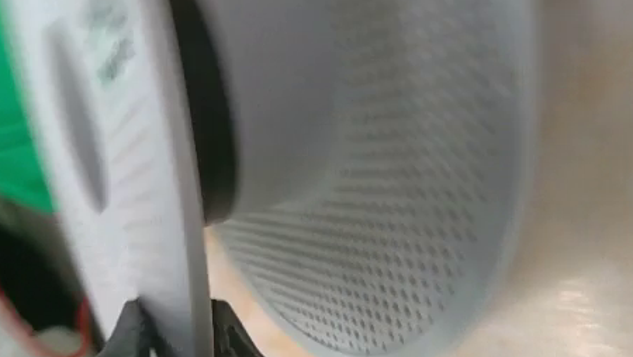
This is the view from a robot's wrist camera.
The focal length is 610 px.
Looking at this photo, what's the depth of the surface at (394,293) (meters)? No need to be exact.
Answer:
~0.17 m.
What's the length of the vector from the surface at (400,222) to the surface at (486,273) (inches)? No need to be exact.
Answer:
~1 in.
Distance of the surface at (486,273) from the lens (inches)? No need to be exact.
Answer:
~6 in.
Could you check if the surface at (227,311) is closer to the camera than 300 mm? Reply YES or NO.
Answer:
YES.
